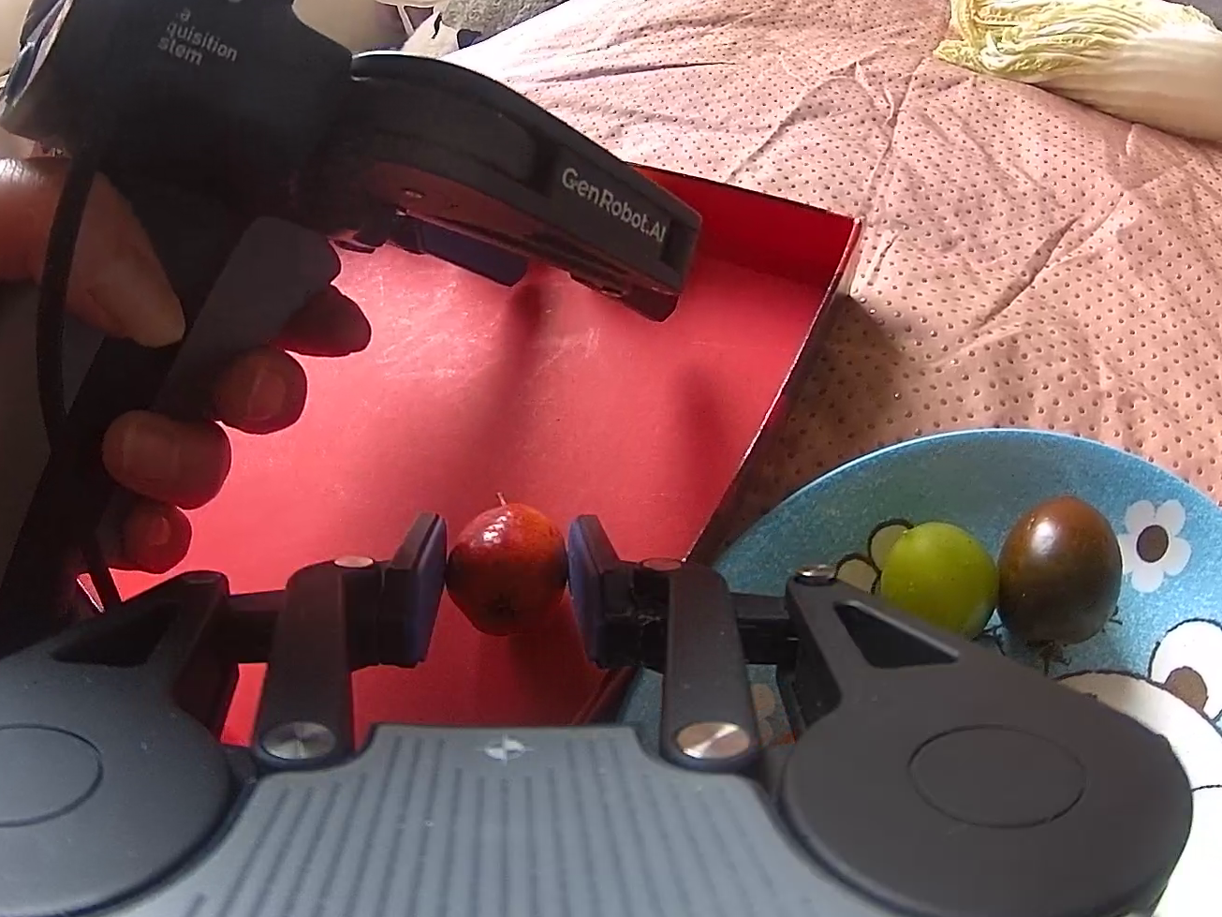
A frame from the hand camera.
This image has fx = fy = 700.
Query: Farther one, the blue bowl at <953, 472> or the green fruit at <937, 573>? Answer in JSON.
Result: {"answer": "blue bowl"}
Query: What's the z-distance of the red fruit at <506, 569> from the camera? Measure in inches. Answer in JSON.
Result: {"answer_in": 5.1}
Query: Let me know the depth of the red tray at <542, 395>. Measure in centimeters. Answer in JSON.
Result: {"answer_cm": 23.0}
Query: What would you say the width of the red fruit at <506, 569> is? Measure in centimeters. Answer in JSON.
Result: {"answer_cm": 2.5}
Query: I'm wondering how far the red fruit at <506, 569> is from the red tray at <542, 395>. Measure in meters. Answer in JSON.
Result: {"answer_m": 0.106}
